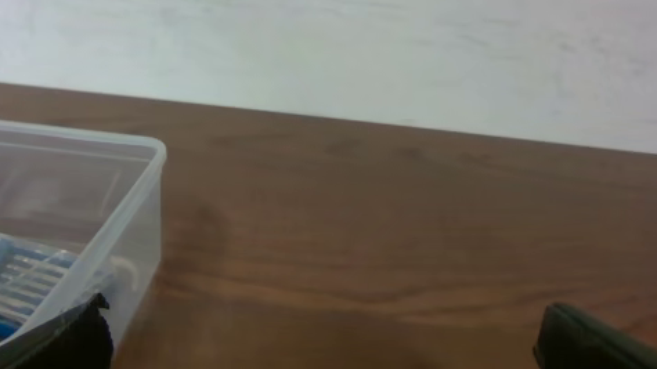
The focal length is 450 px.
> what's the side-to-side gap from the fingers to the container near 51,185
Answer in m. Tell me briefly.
From here, 0.203m to the left.
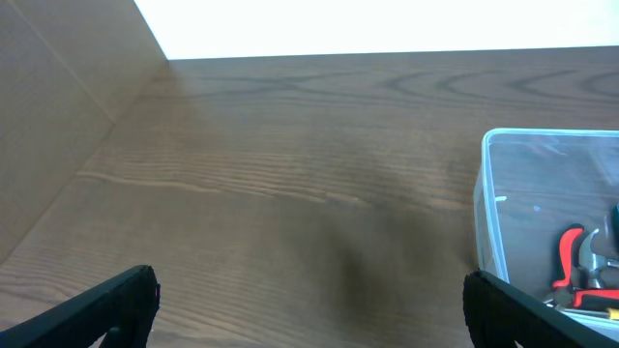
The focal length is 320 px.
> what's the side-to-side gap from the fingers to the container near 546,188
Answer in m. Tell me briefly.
From here, 0.286m to the right.
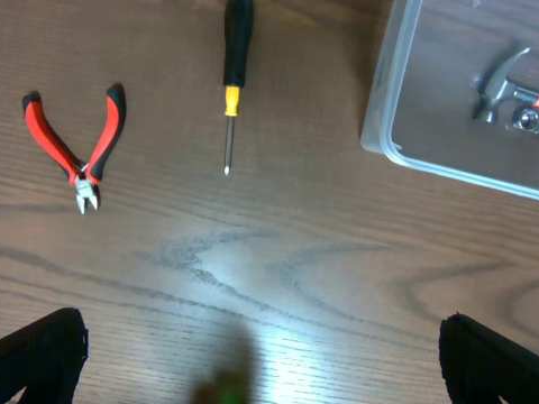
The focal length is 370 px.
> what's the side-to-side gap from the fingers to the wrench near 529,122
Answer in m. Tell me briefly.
From here, 0.232m to the right.
